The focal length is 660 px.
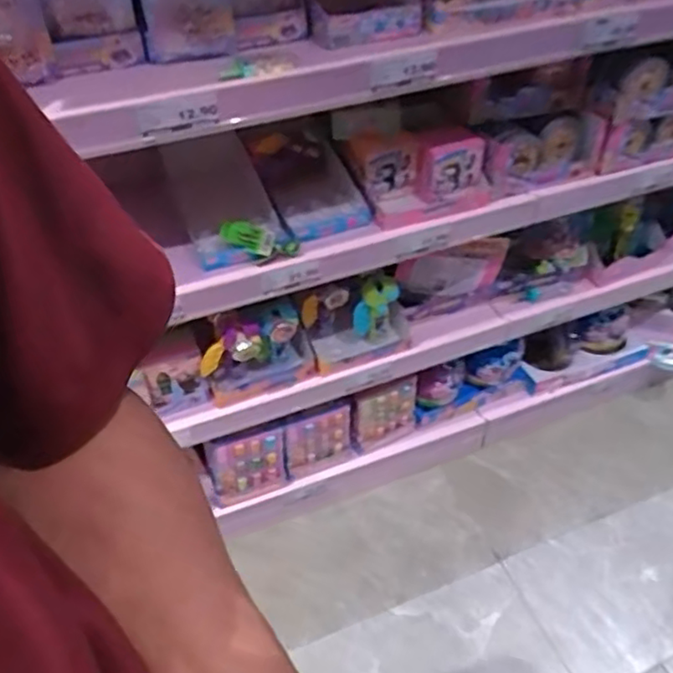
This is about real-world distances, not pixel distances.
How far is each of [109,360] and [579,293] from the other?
121.4 cm

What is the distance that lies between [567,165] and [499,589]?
804 mm

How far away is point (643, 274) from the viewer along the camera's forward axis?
1387 millimetres

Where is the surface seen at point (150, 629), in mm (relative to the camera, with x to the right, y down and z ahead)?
(-82, 129, 290)

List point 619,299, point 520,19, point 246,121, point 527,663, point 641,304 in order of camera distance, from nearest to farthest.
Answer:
point 246,121 → point 520,19 → point 527,663 → point 619,299 → point 641,304

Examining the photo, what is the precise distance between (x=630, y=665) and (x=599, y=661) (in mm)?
55

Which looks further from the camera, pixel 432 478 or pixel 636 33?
pixel 432 478

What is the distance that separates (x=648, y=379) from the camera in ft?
5.255

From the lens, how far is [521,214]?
43.10 inches

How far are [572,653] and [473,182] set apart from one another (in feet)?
2.882

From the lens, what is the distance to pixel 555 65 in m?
0.979

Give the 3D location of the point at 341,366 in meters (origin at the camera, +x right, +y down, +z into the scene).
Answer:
(0.008, 0.054, 1.201)

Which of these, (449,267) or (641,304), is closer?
(449,267)

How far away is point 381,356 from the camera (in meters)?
1.215

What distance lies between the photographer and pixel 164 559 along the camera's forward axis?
0.990 ft

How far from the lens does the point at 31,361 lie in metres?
0.272

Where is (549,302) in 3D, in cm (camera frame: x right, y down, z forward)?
(42.7, -6.8, 132.4)

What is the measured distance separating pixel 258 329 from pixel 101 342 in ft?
2.691

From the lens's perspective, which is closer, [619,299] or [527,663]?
[527,663]

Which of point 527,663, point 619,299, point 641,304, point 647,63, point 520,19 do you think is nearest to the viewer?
point 520,19

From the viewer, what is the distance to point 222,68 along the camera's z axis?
32.30 inches

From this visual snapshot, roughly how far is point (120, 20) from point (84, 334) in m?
0.659

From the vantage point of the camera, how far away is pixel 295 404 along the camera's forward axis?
47.60 inches
